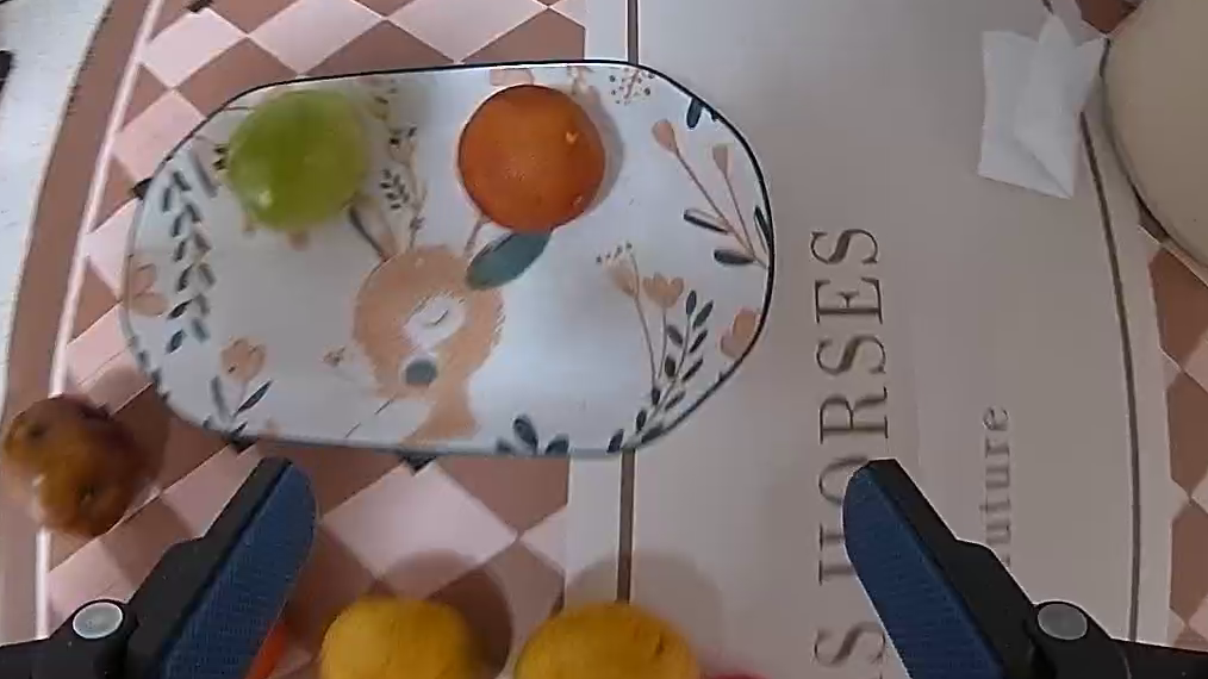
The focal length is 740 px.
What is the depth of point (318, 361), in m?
0.285
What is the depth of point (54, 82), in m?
0.369
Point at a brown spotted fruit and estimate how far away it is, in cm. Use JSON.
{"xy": [75, 463], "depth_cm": 23.8}
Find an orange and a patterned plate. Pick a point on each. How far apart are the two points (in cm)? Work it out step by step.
Orange: pixel (530, 154), depth ~ 25.1 cm
Patterned plate: pixel (296, 338), depth ~ 29.0 cm
Gap in the image plane ~ 12.1 cm
Depth gap = 29.0 - 25.1 = 3.9 cm
Total distance = sqrt(gap in the image plane**2 + depth gap**2) = sqrt(12.1**2 + 3.9**2) = 12.7 cm
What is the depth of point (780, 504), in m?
0.259
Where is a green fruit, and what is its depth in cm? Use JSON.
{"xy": [296, 157], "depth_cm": 26.6}
